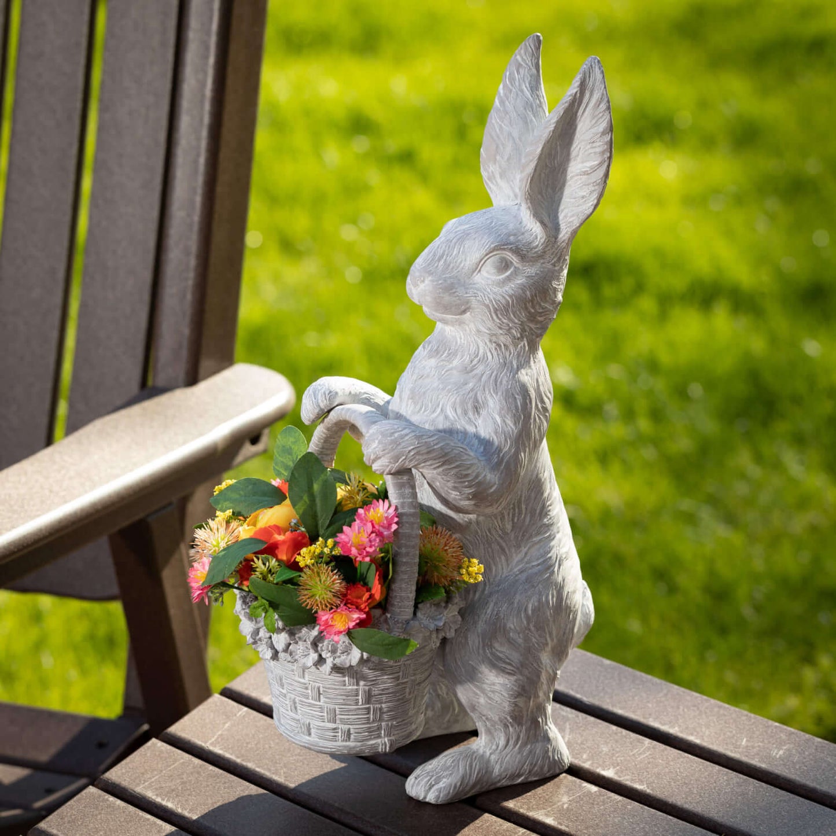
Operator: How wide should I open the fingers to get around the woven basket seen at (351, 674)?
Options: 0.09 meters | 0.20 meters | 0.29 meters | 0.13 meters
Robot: 0.13 meters
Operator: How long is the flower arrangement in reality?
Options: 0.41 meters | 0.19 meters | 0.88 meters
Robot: 0.19 meters
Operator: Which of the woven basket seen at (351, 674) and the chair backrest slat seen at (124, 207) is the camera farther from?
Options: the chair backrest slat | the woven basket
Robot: the chair backrest slat
